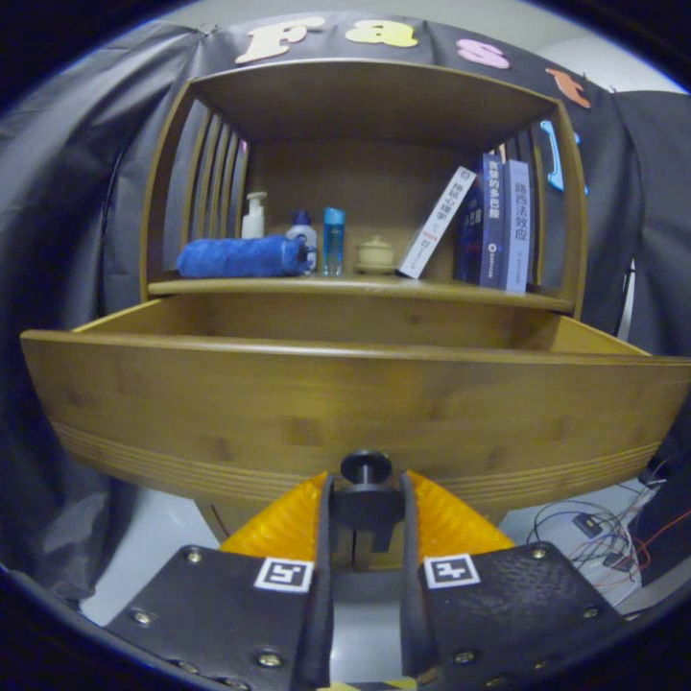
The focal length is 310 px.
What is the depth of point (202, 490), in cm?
15.6
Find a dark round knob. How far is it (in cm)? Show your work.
Position in the image: (367, 464)
Endpoints: (340, 467), (392, 467)
Span in the image = 392 − 340 = 52 px
Actual span ≈ 2.5 cm
Distance from the camera = focal length × actual span ÷ span in the image = 310 × 2.5 ÷ 52 = 14.9 cm
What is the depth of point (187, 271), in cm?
35.0
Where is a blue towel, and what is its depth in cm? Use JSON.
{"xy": [273, 255], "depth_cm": 35.9}
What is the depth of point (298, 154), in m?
0.538
